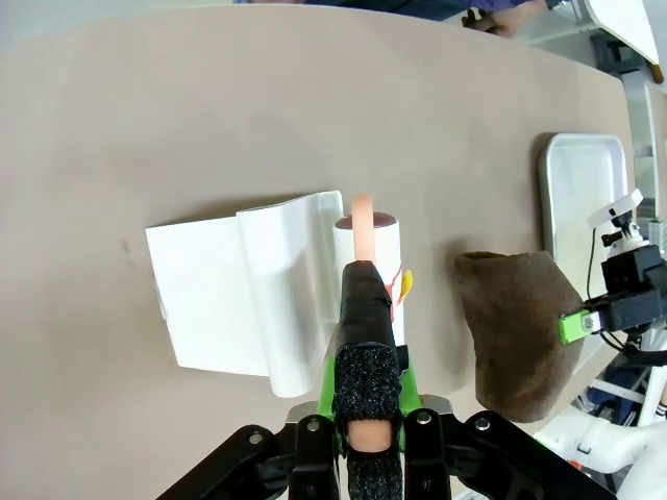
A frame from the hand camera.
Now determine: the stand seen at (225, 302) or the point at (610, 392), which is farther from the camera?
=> point at (610, 392)
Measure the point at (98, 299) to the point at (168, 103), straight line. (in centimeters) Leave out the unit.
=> 14.5
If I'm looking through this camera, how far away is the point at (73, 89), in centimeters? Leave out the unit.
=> 19.9
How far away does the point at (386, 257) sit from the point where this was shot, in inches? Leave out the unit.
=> 7.8
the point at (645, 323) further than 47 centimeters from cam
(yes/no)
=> no
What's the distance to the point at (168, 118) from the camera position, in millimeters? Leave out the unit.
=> 235
